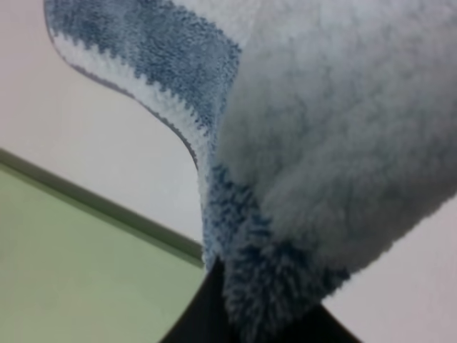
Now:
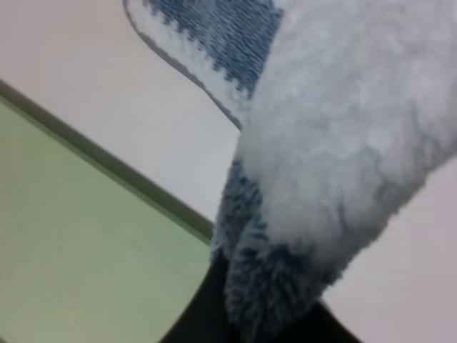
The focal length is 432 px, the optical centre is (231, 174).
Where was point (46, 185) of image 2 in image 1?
[18, 215]
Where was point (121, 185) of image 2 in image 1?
[79, 204]
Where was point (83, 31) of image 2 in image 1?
[15, 69]
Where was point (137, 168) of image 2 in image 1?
[90, 186]
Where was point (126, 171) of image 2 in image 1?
[81, 191]
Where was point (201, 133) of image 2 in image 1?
[137, 145]
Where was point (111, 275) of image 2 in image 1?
[91, 288]
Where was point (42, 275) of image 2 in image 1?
[33, 298]
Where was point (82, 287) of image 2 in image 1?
[69, 303]
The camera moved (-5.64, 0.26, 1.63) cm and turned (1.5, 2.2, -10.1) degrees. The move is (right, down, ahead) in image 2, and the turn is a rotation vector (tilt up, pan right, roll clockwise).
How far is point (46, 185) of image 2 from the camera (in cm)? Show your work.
In image 1: (18, 215)
Lens distortion: small
Corrected for the turn = (18, 215) rotated by (-1.5, -2.2, 10.1) degrees = (-8, 187)
Disparity in x = -8 - 46 = -54 px
Pixels from centre = -8 - 231 = -239 px
Depth = (focal length × move right - pixels from centre × move ahead) / disparity = (432 × (-5.64) - (-239) × 1.63) / (-54) = (-2436.48 - (-389.57)) / (-54) = -2046.91 / (-54) = 37.9 cm
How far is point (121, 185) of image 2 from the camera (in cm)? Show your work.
In image 1: (79, 204)
Lens distortion: small
Corrected for the turn = (79, 204) rotated by (-1.5, -2.2, 10.1) degrees = (56, 187)
Disparity in x = 56 - 121 = -65 px
Pixels from centre = 56 - 231 = -175 px
Depth = (focal length × move right - pixels from centre × move ahead) / disparity = (432 × (-5.64) - (-175) × 1.63) / (-65) = (-2436.48 - (-285.25)) / (-65) = -2151.23 / (-65) = 33.1 cm
